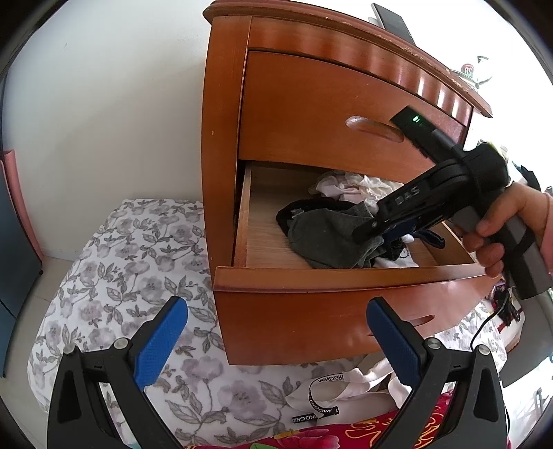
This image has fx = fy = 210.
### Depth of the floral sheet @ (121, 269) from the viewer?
41.6cm.

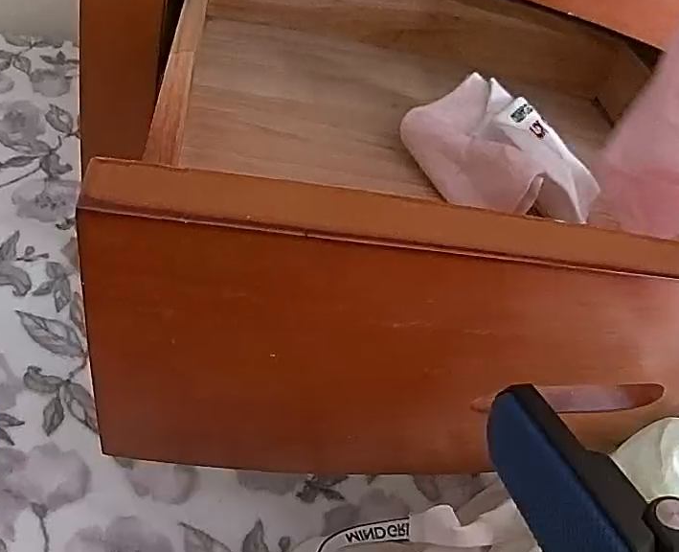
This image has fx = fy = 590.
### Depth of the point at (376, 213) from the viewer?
14.4cm.

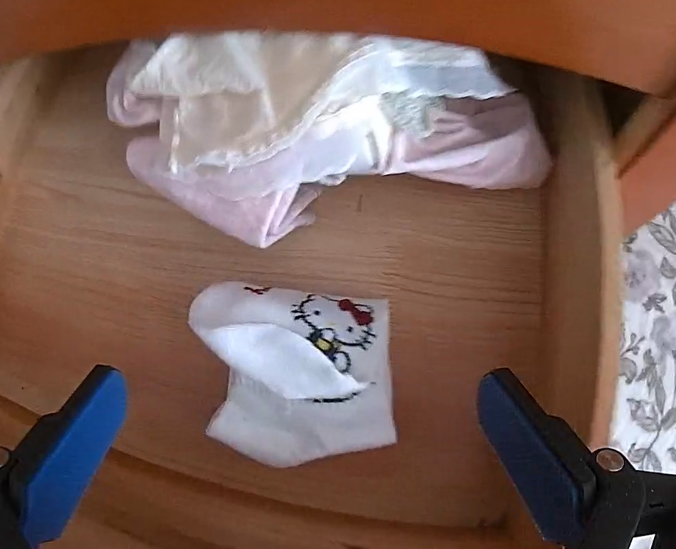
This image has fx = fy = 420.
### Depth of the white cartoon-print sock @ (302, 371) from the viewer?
14.8cm.

